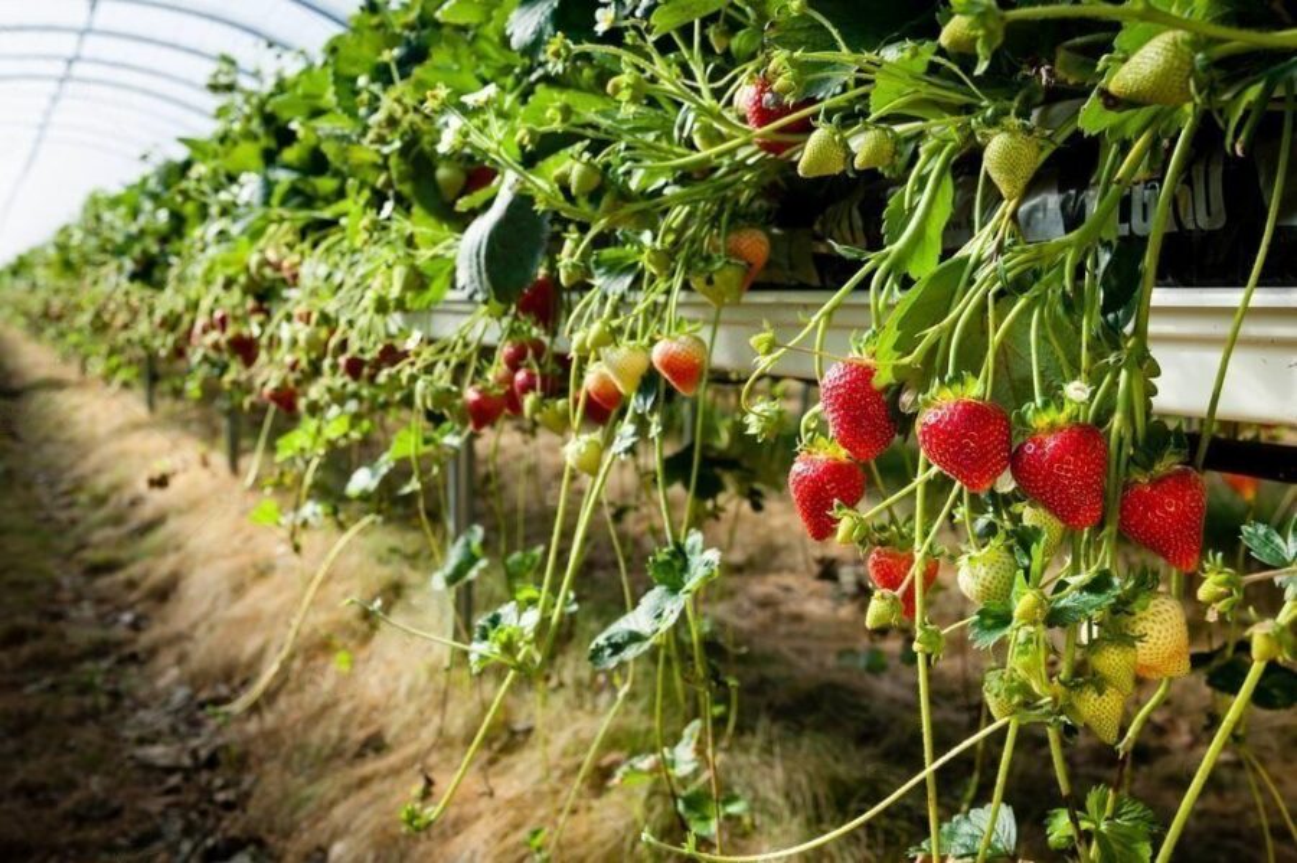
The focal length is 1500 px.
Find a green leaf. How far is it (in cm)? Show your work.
Location: (917, 314)
Edges: (879, 382), (963, 255)
Apparent span = sqrt((963 - 879)^2 + (382 - 255)^2) = 152 px
Real span: about 6.3 cm
Depth = focal length * real span / apparent span = 1500 * 6.3 / 152 = 62.2 cm
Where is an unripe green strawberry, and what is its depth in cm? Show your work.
Location: (1160, 638)
Edges: (1159, 594), (1162, 677)
Apparent span = sqrt((1162 - 1159)^2 + (677 - 594)^2) = 83 px
Real span: about 3.0 cm
Depth = focal length * real span / apparent span = 1500 * 3.0 / 83 = 54.2 cm
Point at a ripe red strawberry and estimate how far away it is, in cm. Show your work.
Location: (1065, 473)
Edges: (1041, 431), (1097, 523)
Apparent span = sqrt((1097 - 1041)^2 + (523 - 431)^2) = 108 px
Real span: about 3.9 cm
Depth = focal length * real span / apparent span = 1500 * 3.9 / 108 = 54.2 cm
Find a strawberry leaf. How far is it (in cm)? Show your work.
Location: (502, 248)
Edges: (479, 298), (526, 198)
Apparent span = sqrt((526 - 479)^2 + (298 - 198)^2) = 110 px
Real span: about 6.9 cm
Depth = focal length * real span / apparent span = 1500 * 6.9 / 110 = 94.1 cm
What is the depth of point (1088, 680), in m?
0.539
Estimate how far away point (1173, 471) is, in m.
0.556
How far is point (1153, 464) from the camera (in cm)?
55.9
